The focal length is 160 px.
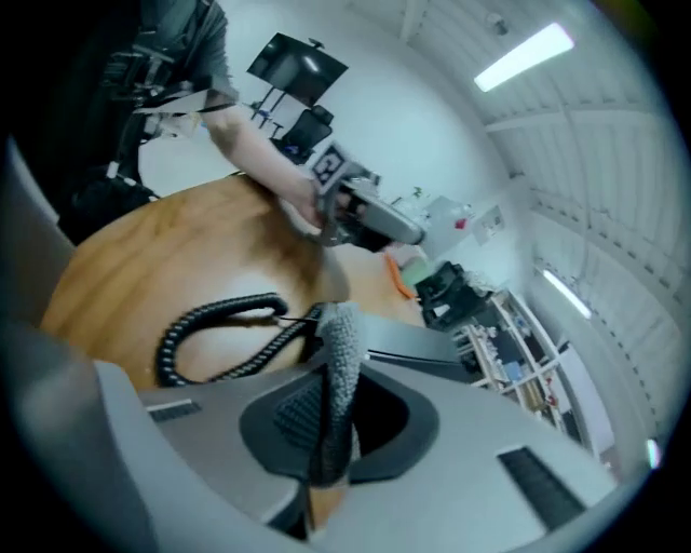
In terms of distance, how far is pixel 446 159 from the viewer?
205.1 centimetres

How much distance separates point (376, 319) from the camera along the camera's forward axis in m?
0.158

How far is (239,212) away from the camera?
0.612ft

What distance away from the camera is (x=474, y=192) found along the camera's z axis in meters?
2.215

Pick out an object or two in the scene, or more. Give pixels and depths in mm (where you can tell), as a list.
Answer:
- cloth (337, 367)
- phone (410, 346): 151 mm
- cord (211, 324)

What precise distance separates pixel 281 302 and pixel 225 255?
0.081 meters

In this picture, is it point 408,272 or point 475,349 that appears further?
point 475,349

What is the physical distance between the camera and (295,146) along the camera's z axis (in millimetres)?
2063

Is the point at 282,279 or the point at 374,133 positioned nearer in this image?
the point at 282,279

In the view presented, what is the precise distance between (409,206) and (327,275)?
1804 mm

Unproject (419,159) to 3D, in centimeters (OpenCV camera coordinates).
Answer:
(116.6, -182.6, 213.8)

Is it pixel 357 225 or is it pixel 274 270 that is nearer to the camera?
pixel 274 270

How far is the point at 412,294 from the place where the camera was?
0.499 m

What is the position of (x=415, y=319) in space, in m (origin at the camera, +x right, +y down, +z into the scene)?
(0.200, 0.128, 0.440)

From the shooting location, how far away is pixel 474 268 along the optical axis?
279.1 cm

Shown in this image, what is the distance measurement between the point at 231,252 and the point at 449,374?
0.280 meters

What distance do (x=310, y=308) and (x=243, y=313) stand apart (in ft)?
0.233

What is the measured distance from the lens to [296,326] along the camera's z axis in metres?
0.144
